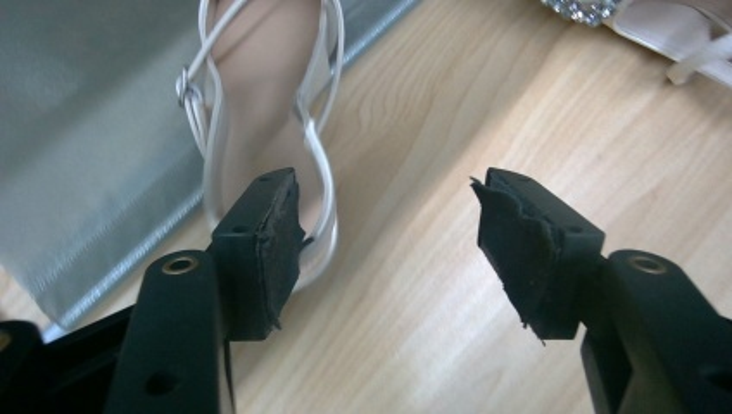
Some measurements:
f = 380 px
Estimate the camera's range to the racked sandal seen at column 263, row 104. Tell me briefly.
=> Looks like 221 millimetres.
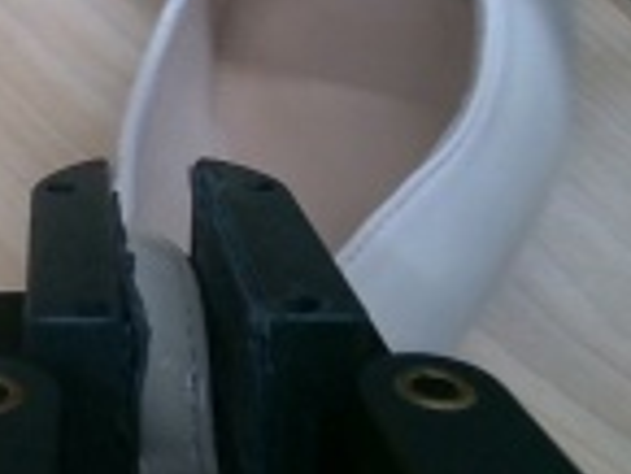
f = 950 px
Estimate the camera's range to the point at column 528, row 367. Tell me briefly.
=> Looks like 235 millimetres.
